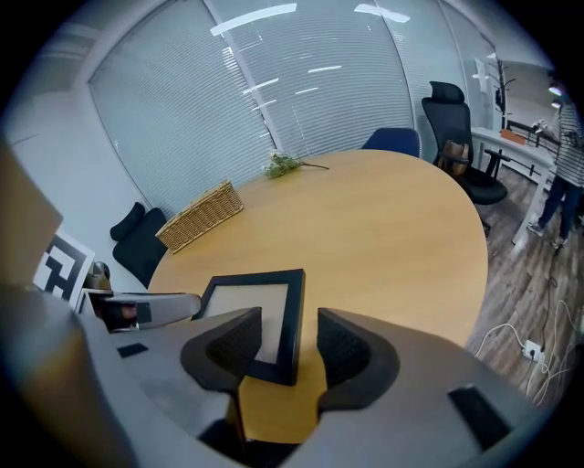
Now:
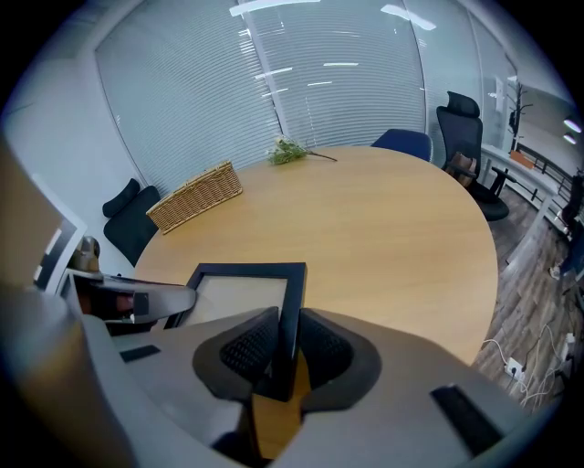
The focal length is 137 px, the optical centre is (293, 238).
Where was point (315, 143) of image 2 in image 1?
[307, 151]
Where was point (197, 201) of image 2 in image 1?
[202, 221]
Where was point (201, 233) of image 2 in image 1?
[209, 250]
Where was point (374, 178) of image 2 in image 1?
[364, 182]
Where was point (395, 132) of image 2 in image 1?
[383, 131]
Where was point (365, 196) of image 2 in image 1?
[356, 200]
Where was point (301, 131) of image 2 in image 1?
[293, 140]
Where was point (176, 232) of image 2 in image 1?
[185, 251]
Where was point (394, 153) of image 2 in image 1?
[384, 153]
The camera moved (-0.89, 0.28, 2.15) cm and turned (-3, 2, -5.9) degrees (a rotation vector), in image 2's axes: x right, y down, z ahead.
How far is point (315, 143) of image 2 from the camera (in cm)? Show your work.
Same point in image 1: (307, 151)
Lens distortion: too large to triangulate
Depth by eye ≈ 71.3 cm
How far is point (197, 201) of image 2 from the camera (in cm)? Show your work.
Same point in image 1: (202, 221)
Lens distortion: too large to triangulate
Depth by eye ≈ 33.7 cm
